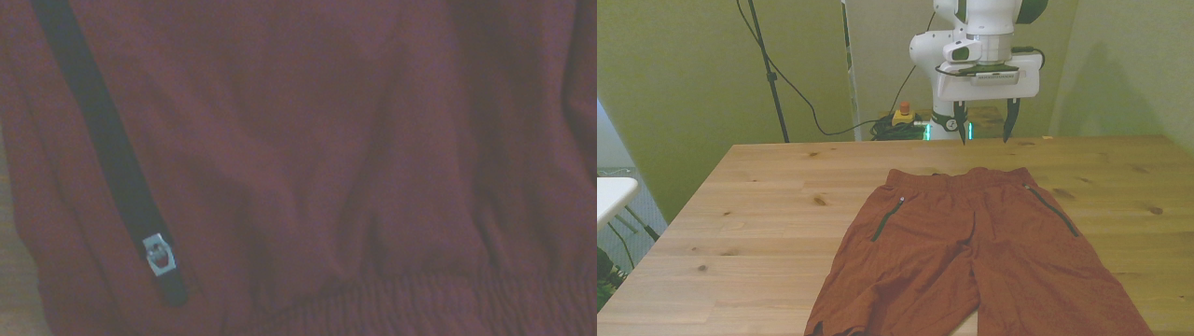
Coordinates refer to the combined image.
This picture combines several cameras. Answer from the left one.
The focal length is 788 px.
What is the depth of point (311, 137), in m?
0.244
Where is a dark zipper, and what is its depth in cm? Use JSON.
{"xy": [105, 140], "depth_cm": 23.4}
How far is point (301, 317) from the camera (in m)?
0.228
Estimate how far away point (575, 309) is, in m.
0.240
